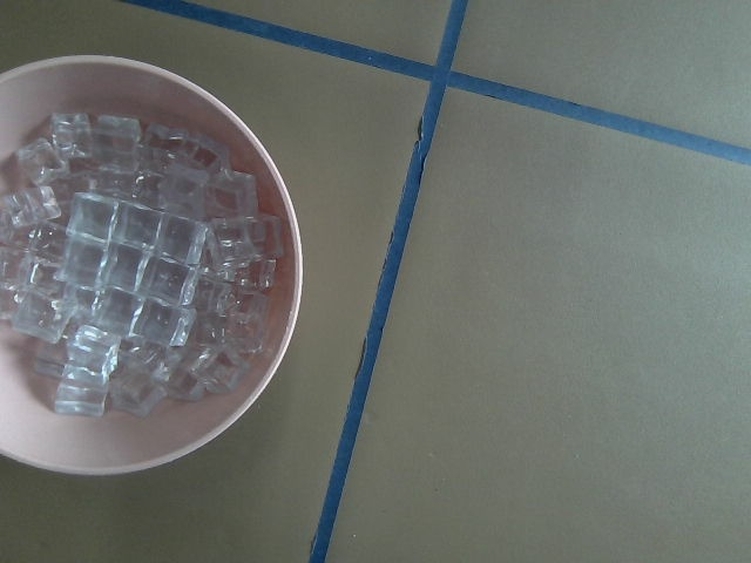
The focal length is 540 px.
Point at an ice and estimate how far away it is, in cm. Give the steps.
Pixel: (38, 157)
Opposite edges: (31, 143), (50, 178)
Span in the image = sqrt((50 - 31)**2 + (178 - 143)**2) = 40 px
True span ~ 2.1 cm
Distance from the camera = focal length * true span / span in the image = 540 * 2.1 / 40 = 28.4 cm
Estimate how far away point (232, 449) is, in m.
0.36
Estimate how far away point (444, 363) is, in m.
0.36
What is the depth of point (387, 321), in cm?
35.7
